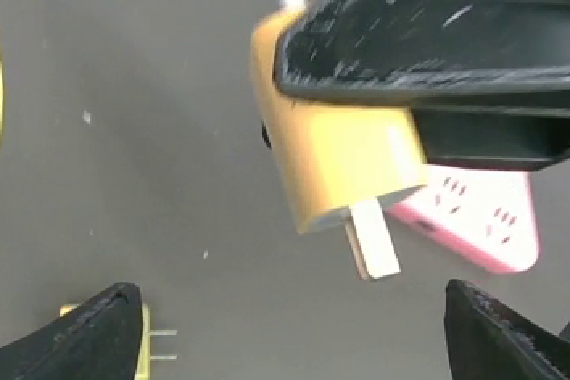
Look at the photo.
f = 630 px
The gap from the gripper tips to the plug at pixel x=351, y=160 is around 4.2 centimetres.
